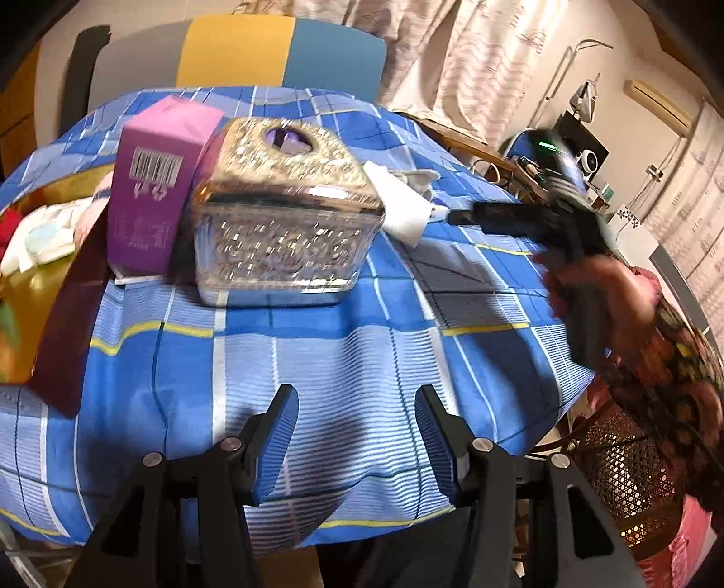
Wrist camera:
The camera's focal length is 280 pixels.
Nearer to camera: the purple carton at (153, 190), or the white folded cloth at (404, 212)?
A. the purple carton B. the white folded cloth
Answer:
A. the purple carton
The blue checked tablecloth at (343, 357) is how far from the camera?
A. 31.8cm B. 11.4cm C. 6.9cm D. 19.1cm
Answer:
D. 19.1cm
For the log: distance between the white folded cloth at (404, 212) and the glittery gold tissue box at (284, 212)?
A. 19.3cm B. 60.3cm C. 10.9cm D. 34.1cm
Answer:
A. 19.3cm
Give me the depth of the glittery gold tissue box at (284, 212).
A. 14.2cm B. 5.9cm C. 22.0cm D. 9.1cm
Answer:
A. 14.2cm
